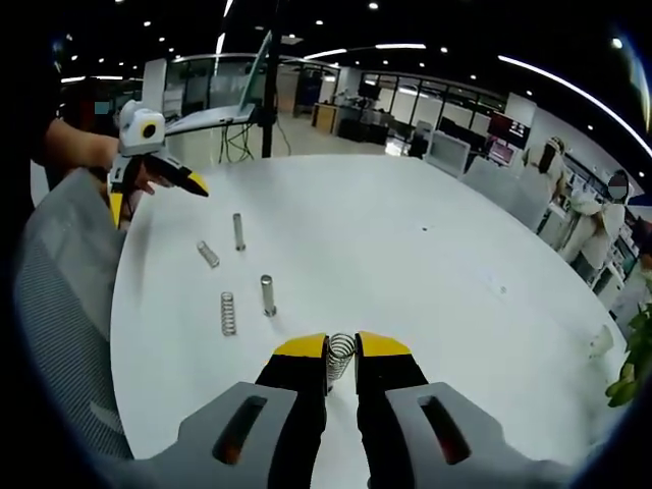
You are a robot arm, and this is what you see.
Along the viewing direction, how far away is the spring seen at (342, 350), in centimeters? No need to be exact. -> 12 centimeters
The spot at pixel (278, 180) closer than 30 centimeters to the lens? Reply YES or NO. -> NO
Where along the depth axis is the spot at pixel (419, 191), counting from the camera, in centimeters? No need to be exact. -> 65 centimeters
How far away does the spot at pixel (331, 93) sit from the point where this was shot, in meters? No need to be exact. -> 5.01 meters
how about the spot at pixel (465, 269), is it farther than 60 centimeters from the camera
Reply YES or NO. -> NO
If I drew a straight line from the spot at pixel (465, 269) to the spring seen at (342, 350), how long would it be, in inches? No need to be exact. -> 14 inches
